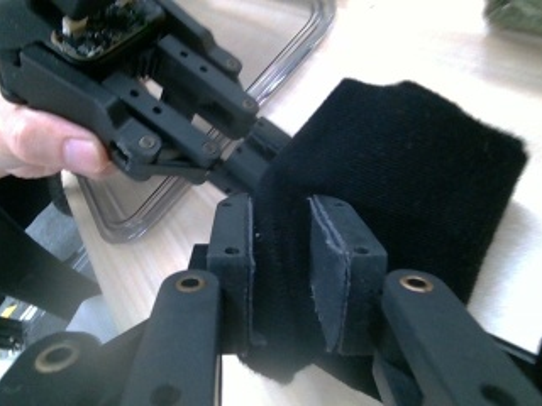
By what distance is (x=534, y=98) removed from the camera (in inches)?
5.60

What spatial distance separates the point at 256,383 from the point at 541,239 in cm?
11.1

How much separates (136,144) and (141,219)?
3.89 inches

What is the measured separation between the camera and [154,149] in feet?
0.41

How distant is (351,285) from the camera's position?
0.07 m

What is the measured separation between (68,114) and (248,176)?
0.226 feet

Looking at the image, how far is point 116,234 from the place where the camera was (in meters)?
0.22

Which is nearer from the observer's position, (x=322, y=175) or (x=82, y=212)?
(x=322, y=175)

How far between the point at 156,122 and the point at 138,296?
4.28 inches

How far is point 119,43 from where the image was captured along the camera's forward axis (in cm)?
13.4

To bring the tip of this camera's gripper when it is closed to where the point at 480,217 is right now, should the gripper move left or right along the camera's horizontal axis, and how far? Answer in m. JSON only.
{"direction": "right", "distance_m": 0.054}

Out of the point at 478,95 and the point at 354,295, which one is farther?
the point at 478,95

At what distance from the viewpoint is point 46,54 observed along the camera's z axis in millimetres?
120

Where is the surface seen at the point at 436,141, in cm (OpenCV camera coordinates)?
(4.9, -1.8, 11.1)

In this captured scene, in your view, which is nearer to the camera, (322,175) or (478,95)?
(322,175)

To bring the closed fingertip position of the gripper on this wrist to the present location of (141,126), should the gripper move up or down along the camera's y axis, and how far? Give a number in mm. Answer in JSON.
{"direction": "up", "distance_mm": 33}

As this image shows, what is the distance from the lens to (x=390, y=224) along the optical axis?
0.10 m

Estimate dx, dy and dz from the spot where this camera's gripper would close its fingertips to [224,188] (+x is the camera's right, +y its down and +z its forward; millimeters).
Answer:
(-21, -12, 37)

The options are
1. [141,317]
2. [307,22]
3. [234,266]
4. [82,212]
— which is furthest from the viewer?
[82,212]

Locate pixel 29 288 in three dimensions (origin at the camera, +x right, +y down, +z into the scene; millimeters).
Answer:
(-285, 101, 415)

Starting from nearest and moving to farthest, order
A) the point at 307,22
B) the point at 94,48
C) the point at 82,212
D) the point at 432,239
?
the point at 432,239, the point at 94,48, the point at 307,22, the point at 82,212

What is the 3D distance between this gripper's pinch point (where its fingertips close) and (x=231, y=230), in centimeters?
3.5

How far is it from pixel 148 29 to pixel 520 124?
0.15 m

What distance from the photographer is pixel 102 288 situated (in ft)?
0.70

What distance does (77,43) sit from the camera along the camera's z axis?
12.5 cm

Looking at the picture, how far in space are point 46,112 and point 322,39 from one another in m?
0.15

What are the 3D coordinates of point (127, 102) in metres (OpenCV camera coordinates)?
(-0.051, -0.036, 0.127)
